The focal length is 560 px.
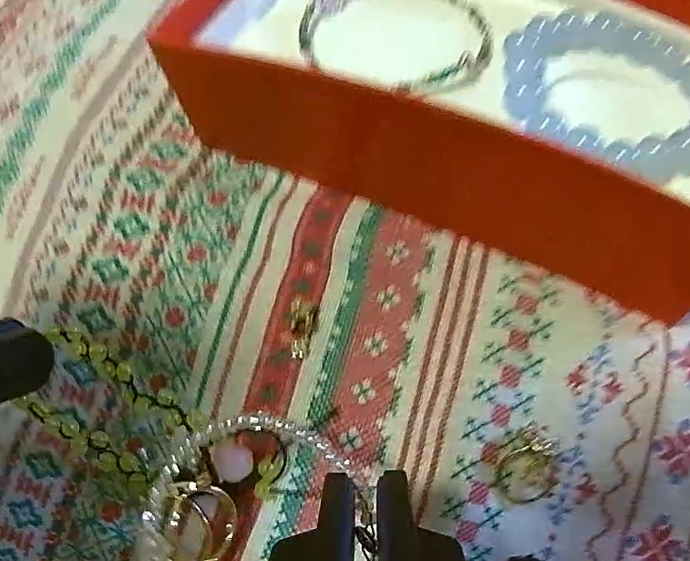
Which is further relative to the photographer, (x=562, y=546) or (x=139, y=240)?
(x=139, y=240)

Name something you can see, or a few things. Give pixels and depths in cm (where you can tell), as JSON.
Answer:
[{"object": "small gold earring", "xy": [303, 325], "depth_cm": 16.6}, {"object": "thin dark beaded bracelet", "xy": [396, 33]}, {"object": "pink bead", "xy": [233, 461], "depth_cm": 15.4}, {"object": "thin clear-bead chain", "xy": [265, 428]}, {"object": "pale blue chunky bead bracelet", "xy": [616, 95]}, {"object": "gold ring", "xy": [524, 465]}]

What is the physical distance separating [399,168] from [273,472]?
92mm

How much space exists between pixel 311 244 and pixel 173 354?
0.06 m

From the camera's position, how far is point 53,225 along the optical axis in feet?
0.65

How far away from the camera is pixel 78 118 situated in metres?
0.22

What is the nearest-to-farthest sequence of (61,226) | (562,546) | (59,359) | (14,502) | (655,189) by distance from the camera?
(655,189) → (562,546) → (14,502) → (59,359) → (61,226)

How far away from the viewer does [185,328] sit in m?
0.17

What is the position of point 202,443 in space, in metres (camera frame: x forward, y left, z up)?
(0.157, 0.042, -0.047)

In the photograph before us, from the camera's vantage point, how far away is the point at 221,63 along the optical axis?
0.15m

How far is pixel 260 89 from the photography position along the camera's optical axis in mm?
152

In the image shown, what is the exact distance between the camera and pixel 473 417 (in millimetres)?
148

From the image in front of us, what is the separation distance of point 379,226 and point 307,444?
0.07m

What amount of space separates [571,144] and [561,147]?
2.4 centimetres

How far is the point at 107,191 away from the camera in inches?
7.73

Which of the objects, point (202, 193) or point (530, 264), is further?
point (202, 193)

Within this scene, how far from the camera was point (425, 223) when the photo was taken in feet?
0.57

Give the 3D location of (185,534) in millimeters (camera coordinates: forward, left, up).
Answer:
(147, 47, -72)
